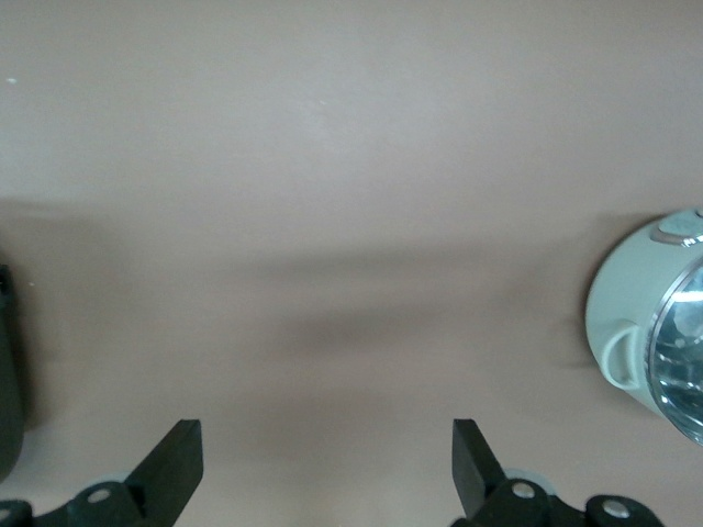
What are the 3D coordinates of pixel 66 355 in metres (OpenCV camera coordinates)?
(-0.379, 0.114, 0.554)

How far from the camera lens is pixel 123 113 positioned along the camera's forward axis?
1.610ft

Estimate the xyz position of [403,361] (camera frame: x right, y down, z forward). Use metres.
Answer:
(0.064, 0.123, 0.560)

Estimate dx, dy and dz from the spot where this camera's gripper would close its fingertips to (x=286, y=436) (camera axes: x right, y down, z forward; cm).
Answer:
(-8.4, 16.8, 41.7)

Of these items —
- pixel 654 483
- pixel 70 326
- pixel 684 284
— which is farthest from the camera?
pixel 654 483

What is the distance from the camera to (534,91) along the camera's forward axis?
0.491 meters

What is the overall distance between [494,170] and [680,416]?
0.335 metres

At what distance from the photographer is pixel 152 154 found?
0.501 m

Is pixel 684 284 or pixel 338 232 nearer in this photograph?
pixel 684 284

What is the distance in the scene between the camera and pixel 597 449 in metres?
0.591

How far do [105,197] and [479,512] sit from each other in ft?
1.798

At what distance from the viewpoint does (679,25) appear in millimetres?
478

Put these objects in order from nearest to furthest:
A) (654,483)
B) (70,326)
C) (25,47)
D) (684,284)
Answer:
(684,284), (25,47), (70,326), (654,483)

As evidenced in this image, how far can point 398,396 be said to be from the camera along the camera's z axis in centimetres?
57.0

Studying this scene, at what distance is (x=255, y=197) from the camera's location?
513 millimetres

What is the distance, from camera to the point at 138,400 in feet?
1.865

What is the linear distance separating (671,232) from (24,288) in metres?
0.763

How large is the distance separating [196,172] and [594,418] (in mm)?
615

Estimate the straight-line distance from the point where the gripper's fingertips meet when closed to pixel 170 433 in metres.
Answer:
0.058

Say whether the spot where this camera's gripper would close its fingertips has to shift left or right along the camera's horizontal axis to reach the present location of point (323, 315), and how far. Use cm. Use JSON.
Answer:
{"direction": "left", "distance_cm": 3.0}

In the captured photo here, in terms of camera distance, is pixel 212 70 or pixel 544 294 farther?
pixel 544 294

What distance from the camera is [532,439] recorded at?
586 mm

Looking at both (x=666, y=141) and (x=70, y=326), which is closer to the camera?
(x=666, y=141)

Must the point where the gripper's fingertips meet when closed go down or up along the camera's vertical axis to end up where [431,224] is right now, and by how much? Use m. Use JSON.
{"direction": "up", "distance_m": 0.116}

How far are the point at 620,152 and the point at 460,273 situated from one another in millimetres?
238

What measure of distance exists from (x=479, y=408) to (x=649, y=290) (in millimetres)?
258

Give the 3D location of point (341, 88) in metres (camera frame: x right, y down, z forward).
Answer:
(-0.016, -0.207, 0.488)
